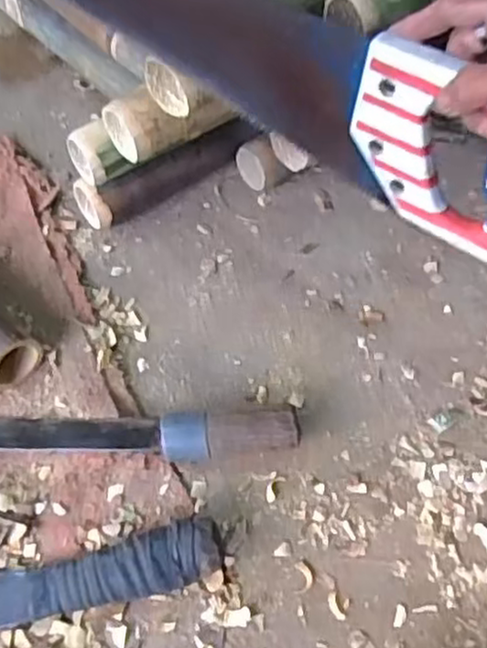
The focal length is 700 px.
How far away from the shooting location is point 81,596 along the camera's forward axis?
49.4 cm

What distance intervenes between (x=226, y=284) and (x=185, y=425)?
168mm

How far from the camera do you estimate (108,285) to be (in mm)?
661

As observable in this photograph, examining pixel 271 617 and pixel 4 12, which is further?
pixel 4 12

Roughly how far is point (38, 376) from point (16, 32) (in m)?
0.478

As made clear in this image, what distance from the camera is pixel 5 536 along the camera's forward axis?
20.46 inches

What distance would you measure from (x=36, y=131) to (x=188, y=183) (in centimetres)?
18.6

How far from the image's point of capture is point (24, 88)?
80.2cm

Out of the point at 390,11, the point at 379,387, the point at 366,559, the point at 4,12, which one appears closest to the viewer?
the point at 390,11

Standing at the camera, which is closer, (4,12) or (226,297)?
(226,297)

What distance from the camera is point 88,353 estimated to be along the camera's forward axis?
606 millimetres

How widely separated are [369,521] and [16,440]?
0.926 feet

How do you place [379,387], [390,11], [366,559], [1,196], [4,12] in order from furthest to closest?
[4,12], [1,196], [379,387], [366,559], [390,11]

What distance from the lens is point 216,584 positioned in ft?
1.704

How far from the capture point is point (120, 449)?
550 millimetres

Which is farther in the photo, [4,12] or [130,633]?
[4,12]

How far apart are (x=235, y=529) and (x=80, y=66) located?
536 millimetres

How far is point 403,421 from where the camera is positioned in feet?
1.948

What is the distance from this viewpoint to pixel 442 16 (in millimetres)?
395

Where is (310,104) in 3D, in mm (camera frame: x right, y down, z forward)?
(46, -148, 474)

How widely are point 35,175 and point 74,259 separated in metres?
0.114

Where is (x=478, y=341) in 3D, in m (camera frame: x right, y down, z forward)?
(0.212, 0.016, 0.628)

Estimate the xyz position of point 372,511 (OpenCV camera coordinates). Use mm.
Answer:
(102, 148, 552)
